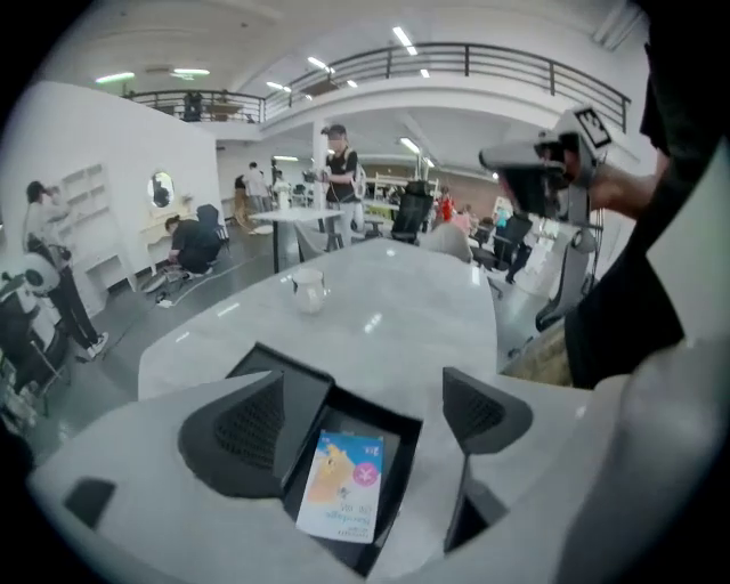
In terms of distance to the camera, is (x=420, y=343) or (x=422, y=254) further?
(x=422, y=254)

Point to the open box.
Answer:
(397, 463)

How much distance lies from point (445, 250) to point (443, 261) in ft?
2.82

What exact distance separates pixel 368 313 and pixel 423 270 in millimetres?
367

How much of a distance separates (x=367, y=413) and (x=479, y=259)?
87.49 inches

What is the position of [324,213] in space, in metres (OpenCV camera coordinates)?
(-0.396, -0.707, 1.552)

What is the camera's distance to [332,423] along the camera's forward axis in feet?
0.72

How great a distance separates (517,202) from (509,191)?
0.90 inches

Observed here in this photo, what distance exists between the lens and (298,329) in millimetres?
376

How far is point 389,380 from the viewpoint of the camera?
29.2 cm

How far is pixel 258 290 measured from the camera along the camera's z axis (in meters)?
0.48

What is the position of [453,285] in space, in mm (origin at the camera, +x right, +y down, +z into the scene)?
(333, -6, 612)

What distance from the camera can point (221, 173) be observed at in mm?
3534

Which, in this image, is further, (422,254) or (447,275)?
(422,254)

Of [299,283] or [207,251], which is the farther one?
[207,251]

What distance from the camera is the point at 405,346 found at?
14.32 inches

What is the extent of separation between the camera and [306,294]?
0.37 metres

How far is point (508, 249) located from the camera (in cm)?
164.6
